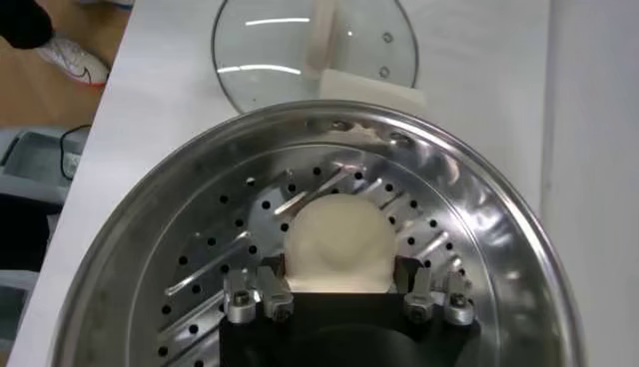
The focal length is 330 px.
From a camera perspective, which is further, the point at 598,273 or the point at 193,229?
the point at 598,273

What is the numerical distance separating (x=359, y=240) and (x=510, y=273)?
11.1 centimetres

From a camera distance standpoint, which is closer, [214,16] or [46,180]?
[214,16]

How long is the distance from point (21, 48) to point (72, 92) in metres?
0.167

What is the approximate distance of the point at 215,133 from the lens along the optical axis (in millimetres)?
194

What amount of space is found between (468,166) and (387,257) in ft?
0.264

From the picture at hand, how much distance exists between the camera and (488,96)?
0.472m

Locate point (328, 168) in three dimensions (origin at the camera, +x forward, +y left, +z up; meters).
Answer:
(0.271, -0.005, 0.014)

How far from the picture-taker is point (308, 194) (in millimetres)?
265

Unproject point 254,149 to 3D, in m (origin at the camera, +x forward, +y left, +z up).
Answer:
(0.248, 0.052, 0.027)

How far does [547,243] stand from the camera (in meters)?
0.203

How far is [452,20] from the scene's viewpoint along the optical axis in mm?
489

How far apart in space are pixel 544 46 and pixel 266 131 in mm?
508

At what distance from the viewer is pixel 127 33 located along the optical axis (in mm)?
429

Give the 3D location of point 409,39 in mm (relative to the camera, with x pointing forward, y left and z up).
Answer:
(470, -125, 210)

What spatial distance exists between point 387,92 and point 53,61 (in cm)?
134.4

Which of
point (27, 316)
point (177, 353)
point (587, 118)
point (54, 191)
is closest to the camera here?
point (177, 353)

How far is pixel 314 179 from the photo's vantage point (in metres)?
0.269

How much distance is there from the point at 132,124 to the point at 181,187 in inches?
9.56

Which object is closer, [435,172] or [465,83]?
[435,172]

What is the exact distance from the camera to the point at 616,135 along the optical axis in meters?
0.483

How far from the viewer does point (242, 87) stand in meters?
0.430

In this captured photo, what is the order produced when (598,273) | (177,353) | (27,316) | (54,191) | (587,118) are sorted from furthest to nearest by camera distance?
(54,191) > (587,118) > (598,273) > (27,316) > (177,353)
